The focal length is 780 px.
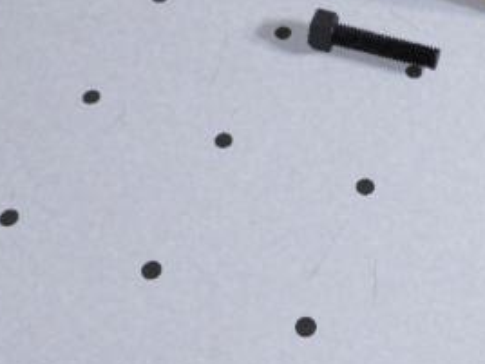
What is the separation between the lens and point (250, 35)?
26.5 centimetres

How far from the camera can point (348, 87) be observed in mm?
249

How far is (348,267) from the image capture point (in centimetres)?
21.7

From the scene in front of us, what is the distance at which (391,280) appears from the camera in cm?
21.4

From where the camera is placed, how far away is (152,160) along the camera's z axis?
0.243 meters

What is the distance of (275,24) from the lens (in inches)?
10.48
